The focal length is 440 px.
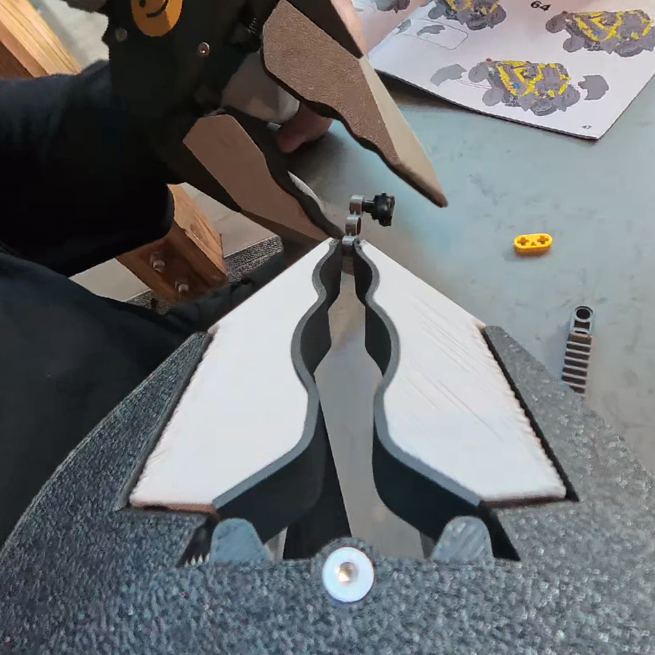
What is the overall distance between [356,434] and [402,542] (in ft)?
0.133

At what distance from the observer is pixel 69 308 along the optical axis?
0.228 m

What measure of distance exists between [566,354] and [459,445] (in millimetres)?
109

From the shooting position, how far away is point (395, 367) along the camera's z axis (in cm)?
9.1

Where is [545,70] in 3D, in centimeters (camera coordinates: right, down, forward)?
(12.8, -15.2, 24.2)

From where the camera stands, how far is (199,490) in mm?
68

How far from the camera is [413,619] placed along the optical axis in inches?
1.98

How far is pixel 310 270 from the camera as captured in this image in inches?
4.58

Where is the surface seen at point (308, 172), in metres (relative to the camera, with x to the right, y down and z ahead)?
(-0.011, -0.097, 0.269)

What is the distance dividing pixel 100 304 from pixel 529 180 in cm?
23.8

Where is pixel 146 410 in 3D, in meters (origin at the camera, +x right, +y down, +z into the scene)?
(-0.031, 0.014, 0.080)

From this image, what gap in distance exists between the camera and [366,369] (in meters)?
0.190

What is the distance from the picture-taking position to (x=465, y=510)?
0.214 ft

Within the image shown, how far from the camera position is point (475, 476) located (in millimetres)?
68

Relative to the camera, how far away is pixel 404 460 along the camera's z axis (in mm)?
71
